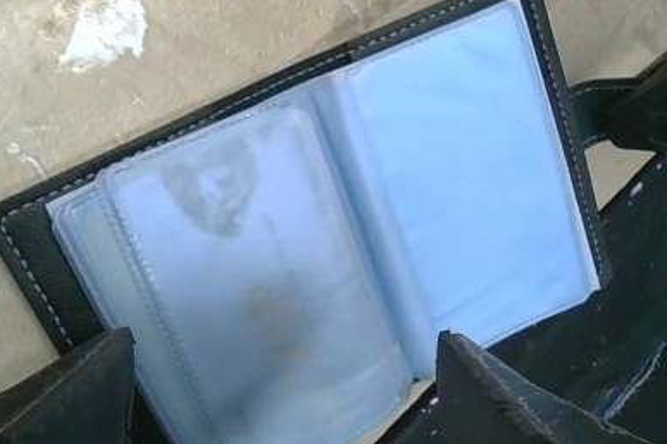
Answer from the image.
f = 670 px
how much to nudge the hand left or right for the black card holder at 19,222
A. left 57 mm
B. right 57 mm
A.
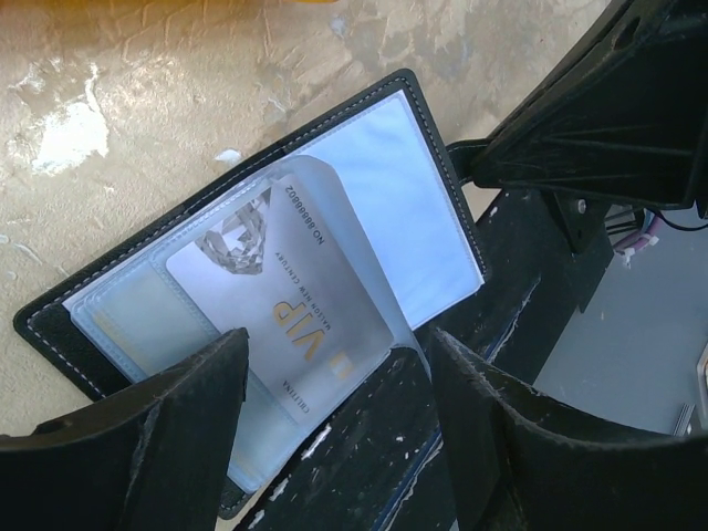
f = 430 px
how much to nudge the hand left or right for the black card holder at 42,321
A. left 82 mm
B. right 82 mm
A.
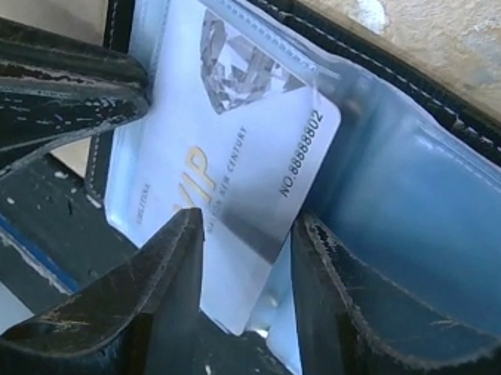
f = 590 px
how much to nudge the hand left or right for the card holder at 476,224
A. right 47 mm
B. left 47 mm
A.
